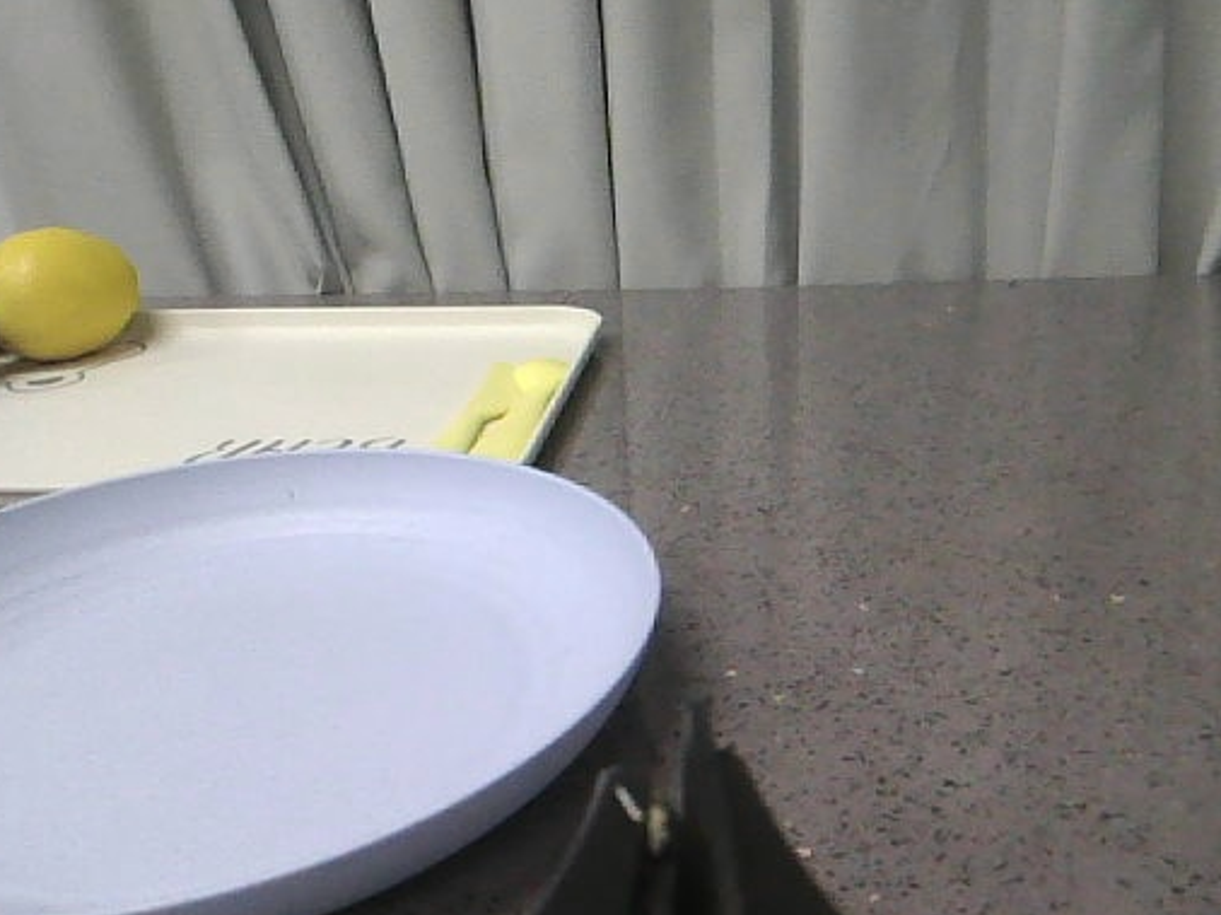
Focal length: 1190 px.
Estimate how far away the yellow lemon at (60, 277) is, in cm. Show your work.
Actual size ≈ 6.6 cm
Opposite edges: (60, 228), (60, 358)
Size in pixels = 358 − 228 = 130 px
Distance = focal length × actual size / size in pixels = 1190 × 6.6 / 130 = 60.4 cm
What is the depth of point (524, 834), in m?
0.260
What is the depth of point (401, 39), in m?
0.698
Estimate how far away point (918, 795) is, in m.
0.266
